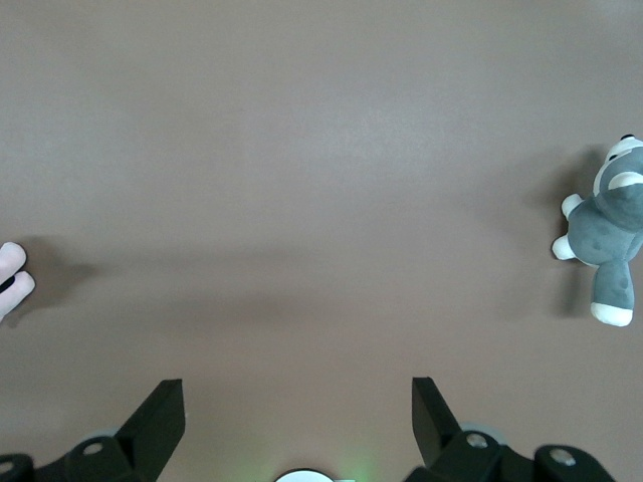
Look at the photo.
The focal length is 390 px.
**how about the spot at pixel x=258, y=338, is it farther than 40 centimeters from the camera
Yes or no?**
yes

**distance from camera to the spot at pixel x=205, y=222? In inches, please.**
around 25.3 inches

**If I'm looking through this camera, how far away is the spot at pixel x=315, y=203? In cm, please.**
around 64.4 centimeters

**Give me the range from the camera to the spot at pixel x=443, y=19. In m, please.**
around 0.606 meters

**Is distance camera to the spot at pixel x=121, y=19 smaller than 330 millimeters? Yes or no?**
no

